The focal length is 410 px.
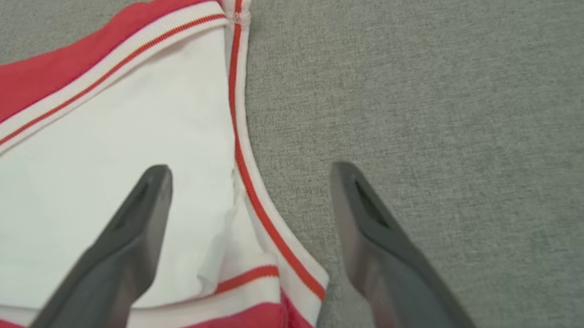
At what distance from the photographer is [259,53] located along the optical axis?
0.197 meters

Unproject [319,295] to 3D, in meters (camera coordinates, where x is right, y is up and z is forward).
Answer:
(0.009, -0.045, 0.144)

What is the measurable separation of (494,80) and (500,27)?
0.031 m

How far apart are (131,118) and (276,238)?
0.092 metres

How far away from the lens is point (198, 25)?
7.56 inches

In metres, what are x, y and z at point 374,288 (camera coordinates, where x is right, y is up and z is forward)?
(0.016, -0.024, 0.084)

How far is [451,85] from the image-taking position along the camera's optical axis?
0.580ft

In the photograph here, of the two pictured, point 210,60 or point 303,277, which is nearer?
point 303,277

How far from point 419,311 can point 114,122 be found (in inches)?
6.33

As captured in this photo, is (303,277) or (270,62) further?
(270,62)

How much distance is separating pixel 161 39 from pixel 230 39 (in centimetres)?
3.5

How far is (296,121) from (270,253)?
0.193 ft

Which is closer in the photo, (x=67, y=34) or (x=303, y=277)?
(x=303, y=277)

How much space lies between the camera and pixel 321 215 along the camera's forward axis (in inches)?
6.22

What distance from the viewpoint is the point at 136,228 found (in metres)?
0.081

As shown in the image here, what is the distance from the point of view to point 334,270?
0.490ft

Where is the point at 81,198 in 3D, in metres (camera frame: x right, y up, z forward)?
(-0.093, -0.016, 0.169)

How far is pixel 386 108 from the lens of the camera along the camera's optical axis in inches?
6.88

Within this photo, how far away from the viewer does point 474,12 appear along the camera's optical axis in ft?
0.637

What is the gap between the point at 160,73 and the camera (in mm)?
192

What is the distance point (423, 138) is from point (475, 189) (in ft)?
0.087
